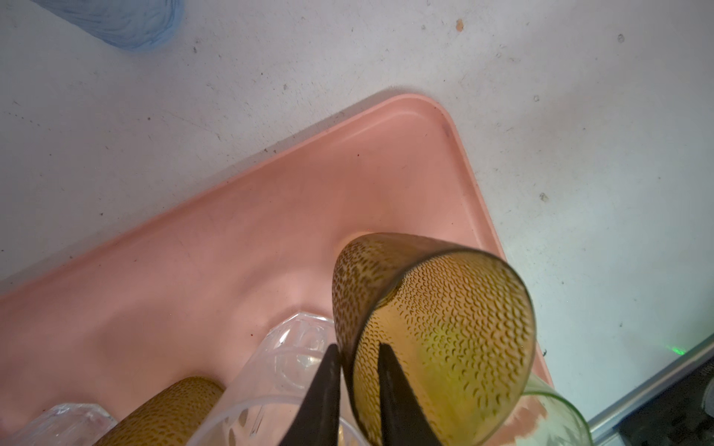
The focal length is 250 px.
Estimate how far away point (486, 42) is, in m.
0.182
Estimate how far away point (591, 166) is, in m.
0.197
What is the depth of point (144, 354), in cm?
18.1
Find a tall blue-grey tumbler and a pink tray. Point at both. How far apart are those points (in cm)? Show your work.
Tall blue-grey tumbler: at (135, 25), depth ≈ 14.5 cm
Pink tray: at (164, 307), depth ≈ 17.9 cm
Difference in the image plane ≈ 16.5 cm
Depth difference = 17.9 − 14.5 = 3.4 cm
Total distance = √(difference in the image plane² + depth difference²) = √(16.5² + 3.4²) = 16.8 cm
